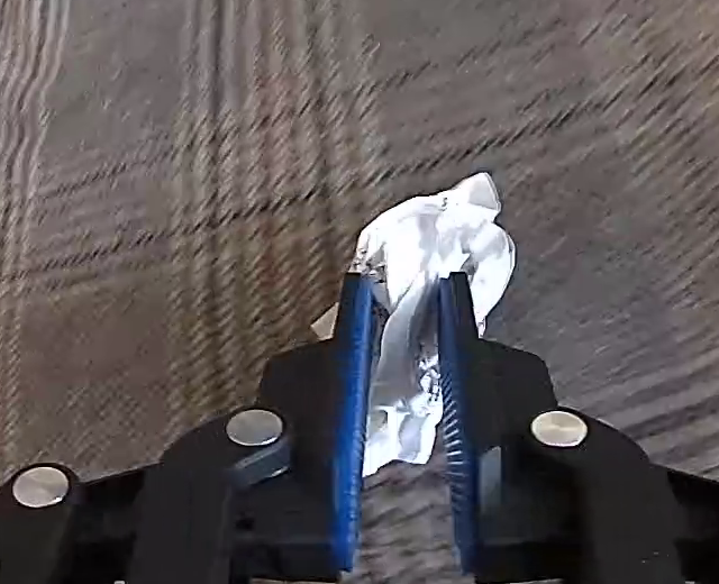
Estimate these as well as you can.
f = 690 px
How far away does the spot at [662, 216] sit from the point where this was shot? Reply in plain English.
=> From the lens, the spot at [662, 216] is about 13.9 cm away.
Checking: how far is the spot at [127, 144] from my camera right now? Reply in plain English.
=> By my estimate, the spot at [127, 144] is 20.6 cm from the camera.
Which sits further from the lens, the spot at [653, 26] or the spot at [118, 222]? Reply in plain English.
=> Comparing how far the spot at [118, 222] and the spot at [653, 26] are from the camera, the farther is the spot at [118, 222].
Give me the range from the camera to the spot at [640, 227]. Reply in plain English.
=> In camera coordinates, the spot at [640, 227] has a depth of 14.1 cm.
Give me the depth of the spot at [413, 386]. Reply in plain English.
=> The image puts the spot at [413, 386] at a depth of 13.5 cm.
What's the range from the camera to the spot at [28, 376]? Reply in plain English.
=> Relative to the camera, the spot at [28, 376] sits at a depth of 19.2 cm.
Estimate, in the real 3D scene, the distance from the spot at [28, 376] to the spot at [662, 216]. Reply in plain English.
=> The distance separating the spot at [28, 376] and the spot at [662, 216] is roughly 17.8 cm.
